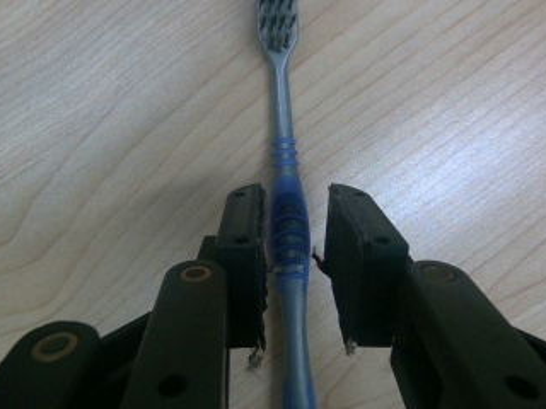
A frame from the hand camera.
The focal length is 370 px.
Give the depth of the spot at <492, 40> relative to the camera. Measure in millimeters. 126 millimeters
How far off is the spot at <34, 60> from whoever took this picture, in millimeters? 116 millimeters
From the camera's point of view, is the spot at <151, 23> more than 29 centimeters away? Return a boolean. false
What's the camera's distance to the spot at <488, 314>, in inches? 2.4 inches
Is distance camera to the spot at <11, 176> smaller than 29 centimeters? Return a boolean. true
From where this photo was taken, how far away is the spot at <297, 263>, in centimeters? 10.3 centimeters
